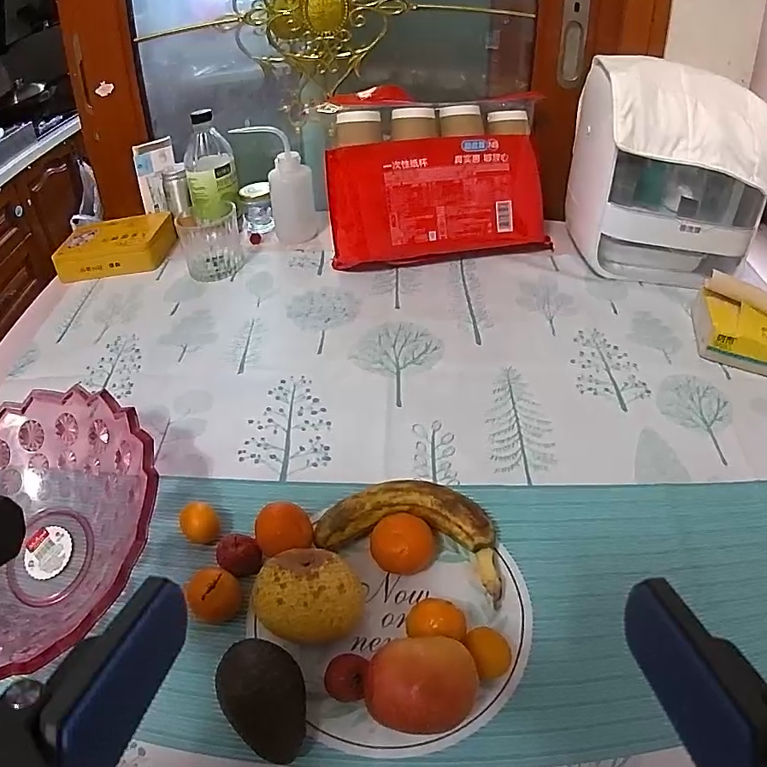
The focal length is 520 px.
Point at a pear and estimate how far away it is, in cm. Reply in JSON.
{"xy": [307, 598], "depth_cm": 30.8}
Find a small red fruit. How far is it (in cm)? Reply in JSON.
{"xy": [347, 676], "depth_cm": 30.2}
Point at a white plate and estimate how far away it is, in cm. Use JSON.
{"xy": [516, 593], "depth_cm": 37.0}
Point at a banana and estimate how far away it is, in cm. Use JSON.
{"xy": [414, 508], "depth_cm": 38.9}
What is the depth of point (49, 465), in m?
0.410
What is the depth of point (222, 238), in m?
0.609
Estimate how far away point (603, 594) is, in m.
0.366
